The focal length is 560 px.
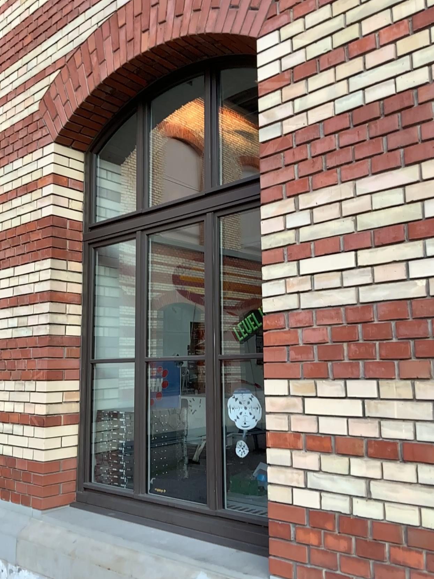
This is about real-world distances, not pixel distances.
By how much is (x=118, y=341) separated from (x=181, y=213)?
4.23 ft

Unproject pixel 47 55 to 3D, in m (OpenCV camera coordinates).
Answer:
(-1.17, -1.62, 3.87)

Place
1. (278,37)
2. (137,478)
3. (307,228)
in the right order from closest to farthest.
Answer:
(307,228) < (278,37) < (137,478)

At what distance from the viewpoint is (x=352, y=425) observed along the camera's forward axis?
2.06m

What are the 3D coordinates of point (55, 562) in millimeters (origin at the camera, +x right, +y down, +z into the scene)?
(-887, 1500, 3080)

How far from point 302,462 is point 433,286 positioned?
0.85m

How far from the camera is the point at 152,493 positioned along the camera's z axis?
3.21 metres

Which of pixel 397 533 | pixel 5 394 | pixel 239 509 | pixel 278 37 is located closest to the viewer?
pixel 397 533

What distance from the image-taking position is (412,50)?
2043 millimetres

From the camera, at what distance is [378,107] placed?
2115mm

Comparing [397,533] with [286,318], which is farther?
[286,318]

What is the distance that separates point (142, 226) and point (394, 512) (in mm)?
2163

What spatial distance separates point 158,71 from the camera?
321 centimetres

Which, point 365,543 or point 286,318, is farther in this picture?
point 286,318

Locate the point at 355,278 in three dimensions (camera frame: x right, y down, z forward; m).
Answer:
(0.53, -0.04, 2.12)

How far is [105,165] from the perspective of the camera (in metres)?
4.06

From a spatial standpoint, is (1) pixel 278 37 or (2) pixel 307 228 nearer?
(2) pixel 307 228

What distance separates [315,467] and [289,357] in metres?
0.44

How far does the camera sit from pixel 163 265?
4.93 meters

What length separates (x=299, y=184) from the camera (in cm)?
233

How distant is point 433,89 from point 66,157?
8.29 feet

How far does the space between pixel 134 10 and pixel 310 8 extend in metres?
1.32

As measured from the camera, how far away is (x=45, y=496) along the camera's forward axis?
3.49 metres
